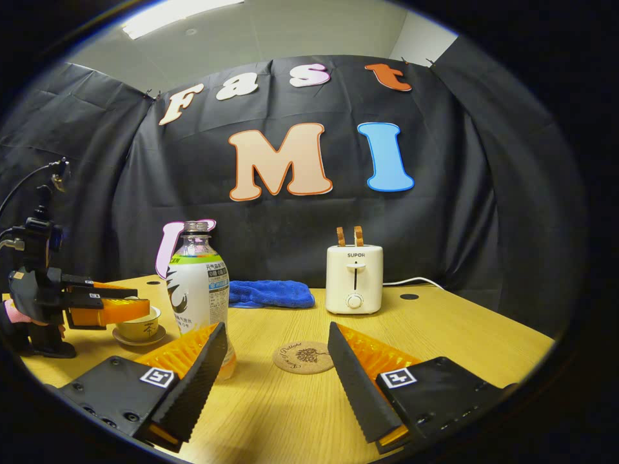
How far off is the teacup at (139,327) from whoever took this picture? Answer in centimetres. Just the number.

21.3

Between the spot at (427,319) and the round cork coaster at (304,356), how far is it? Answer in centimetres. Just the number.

29.0

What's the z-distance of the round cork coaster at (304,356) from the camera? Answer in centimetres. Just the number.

26.4

